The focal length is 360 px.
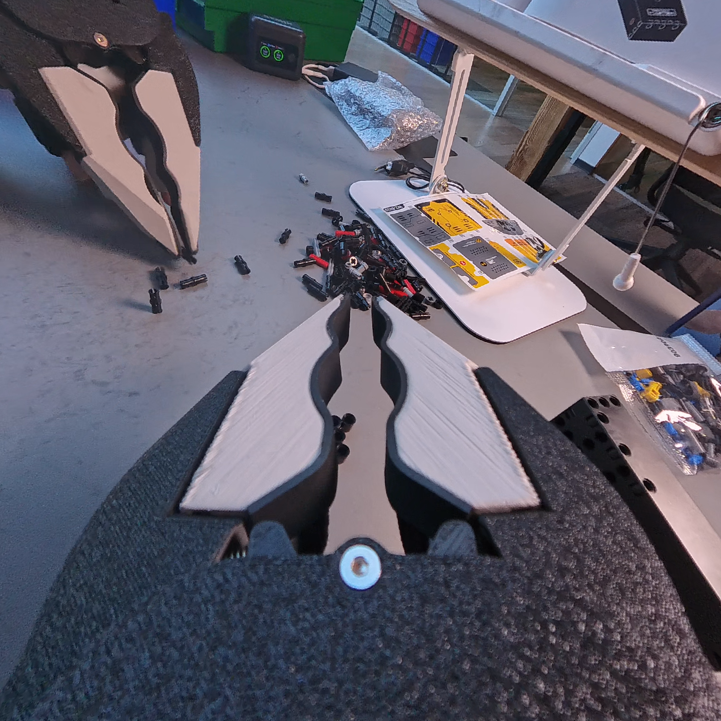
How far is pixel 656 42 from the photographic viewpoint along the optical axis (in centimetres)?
17.3

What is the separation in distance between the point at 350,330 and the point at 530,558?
194mm

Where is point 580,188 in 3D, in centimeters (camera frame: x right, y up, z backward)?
(179.1, 140.8, -280.5)

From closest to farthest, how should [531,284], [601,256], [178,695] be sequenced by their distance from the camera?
[178,695], [531,284], [601,256]

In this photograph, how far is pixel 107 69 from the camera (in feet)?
0.631

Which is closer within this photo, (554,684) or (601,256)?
(554,684)

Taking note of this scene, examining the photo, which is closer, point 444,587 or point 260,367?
point 444,587

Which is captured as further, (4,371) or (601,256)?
(601,256)

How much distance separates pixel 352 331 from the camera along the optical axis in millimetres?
242

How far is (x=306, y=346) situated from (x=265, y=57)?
0.568 meters

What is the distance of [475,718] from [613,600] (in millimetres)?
27

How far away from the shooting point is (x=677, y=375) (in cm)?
28.1

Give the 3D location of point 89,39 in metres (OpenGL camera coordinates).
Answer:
(-0.137, 0.163, -0.172)

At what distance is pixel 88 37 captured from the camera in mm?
172

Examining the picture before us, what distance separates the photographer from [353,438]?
196 millimetres

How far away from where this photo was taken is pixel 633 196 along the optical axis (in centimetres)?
307.3

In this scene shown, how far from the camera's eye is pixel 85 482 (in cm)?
15.2

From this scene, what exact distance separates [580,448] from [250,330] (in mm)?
192

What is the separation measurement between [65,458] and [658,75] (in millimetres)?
330

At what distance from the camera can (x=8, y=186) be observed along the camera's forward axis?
23.3cm

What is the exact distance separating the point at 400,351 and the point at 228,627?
7.1cm

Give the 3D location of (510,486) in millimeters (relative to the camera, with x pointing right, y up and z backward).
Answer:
(28, -23, -69)

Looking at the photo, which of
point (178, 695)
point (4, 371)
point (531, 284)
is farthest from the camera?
point (531, 284)
